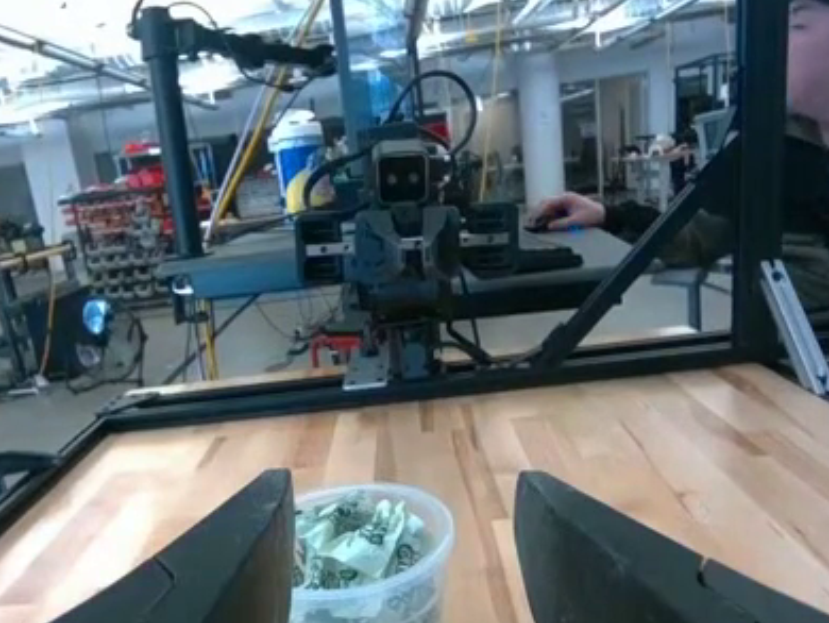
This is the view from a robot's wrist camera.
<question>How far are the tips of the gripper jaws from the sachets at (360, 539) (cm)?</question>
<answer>18.5 cm</answer>
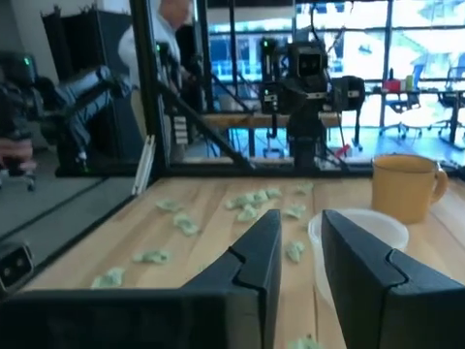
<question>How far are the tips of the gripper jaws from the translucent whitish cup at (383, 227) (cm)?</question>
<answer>28.6 cm</answer>
